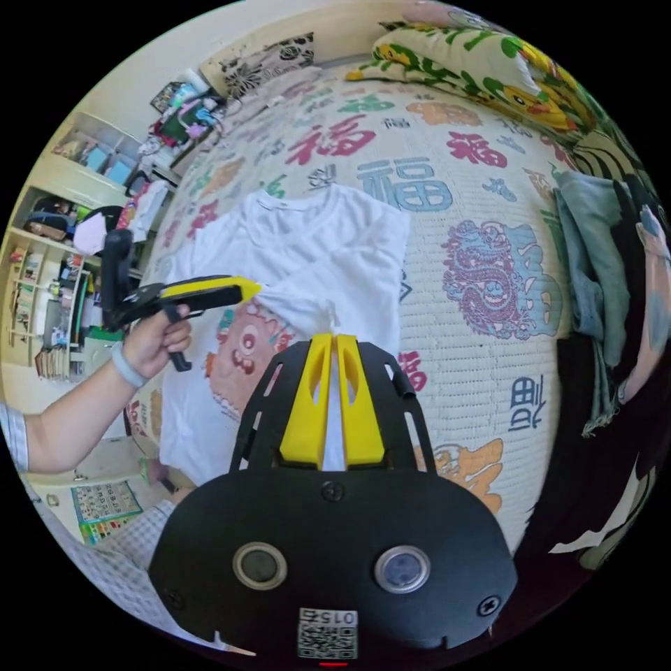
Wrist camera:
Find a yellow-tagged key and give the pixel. No yellow-tagged key visible.
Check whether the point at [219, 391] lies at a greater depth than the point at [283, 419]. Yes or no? Yes.
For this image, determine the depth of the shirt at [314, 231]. 10.7 inches.
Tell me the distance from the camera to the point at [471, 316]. 7.8 inches.
